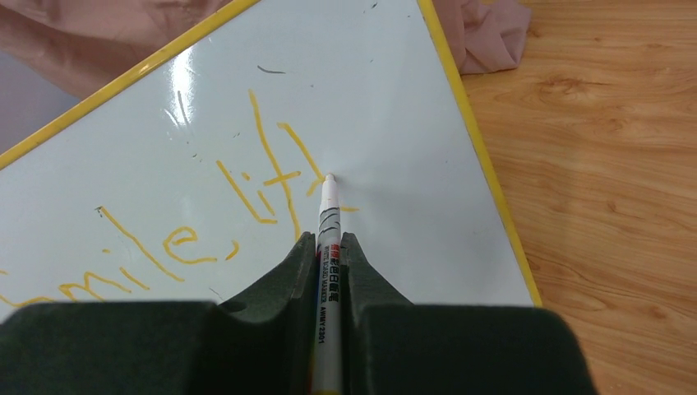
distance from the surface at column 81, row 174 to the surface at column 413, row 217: 18.8 centimetres
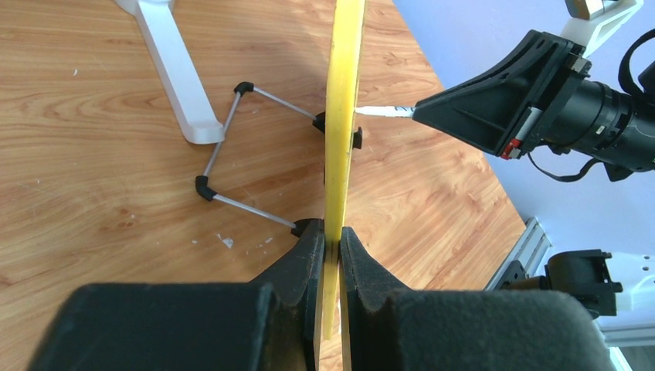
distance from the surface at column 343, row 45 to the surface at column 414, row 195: 45.0 centimetres
